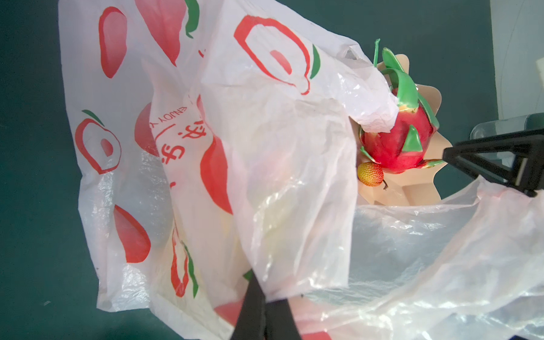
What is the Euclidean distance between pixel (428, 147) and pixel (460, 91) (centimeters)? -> 34.0cm
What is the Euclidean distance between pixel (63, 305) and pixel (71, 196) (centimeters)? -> 10.4cm
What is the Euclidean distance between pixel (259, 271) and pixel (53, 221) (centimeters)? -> 24.7cm
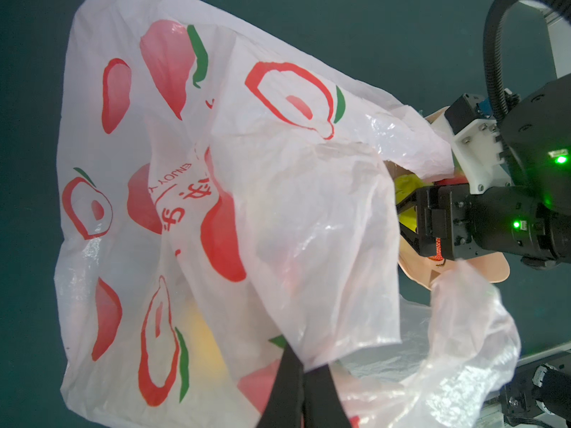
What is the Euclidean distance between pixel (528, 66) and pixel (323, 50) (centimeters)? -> 52.2cm
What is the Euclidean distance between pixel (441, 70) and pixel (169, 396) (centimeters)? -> 57.5cm
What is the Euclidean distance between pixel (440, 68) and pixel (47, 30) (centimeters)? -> 55.8cm
